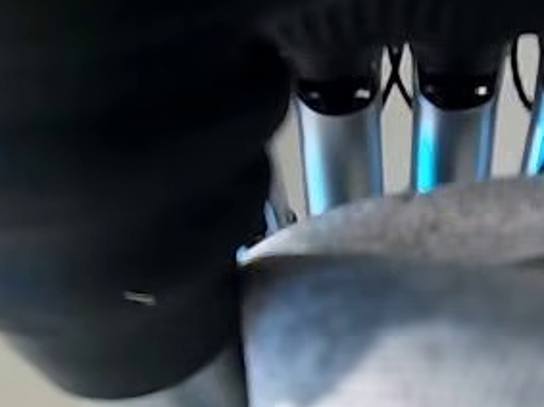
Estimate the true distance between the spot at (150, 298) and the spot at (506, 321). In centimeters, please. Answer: 4.4 centimeters
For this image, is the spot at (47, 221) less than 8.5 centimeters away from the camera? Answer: yes
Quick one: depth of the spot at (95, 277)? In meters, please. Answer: 0.071 meters
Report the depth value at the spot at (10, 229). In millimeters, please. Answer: 66 millimeters
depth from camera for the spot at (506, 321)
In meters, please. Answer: 0.072 meters
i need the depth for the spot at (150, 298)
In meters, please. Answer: 0.075 meters
